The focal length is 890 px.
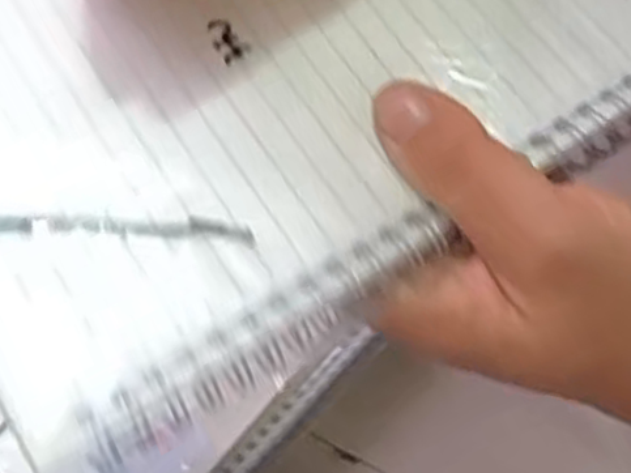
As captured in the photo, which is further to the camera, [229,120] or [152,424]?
[229,120]

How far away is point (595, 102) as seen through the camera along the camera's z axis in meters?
0.246

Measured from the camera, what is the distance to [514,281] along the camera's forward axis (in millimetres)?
217

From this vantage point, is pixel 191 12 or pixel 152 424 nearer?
pixel 152 424

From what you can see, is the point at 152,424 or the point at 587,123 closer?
the point at 152,424

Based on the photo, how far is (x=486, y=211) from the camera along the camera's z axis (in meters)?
0.214

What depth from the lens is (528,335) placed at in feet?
0.725

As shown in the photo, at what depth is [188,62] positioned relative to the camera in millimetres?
235

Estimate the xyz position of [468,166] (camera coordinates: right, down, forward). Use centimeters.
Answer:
(3.7, -1.7, 21.8)

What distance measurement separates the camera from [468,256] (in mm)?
228

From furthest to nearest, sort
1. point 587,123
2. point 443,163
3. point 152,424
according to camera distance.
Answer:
point 587,123, point 443,163, point 152,424

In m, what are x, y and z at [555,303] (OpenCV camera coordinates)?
(0.056, 0.015, 0.213)

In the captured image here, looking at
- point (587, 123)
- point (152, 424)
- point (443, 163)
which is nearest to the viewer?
point (152, 424)

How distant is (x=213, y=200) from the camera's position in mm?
222

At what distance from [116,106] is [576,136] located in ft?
0.406

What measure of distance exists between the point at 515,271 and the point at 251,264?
0.063 meters

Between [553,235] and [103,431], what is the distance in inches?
4.37

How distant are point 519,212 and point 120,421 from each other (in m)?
0.103

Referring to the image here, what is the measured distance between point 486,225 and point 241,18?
89 millimetres

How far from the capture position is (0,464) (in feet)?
1.358

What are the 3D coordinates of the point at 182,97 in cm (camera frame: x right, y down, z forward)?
(-3.5, -3.7, 23.1)

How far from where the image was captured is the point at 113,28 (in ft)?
0.772
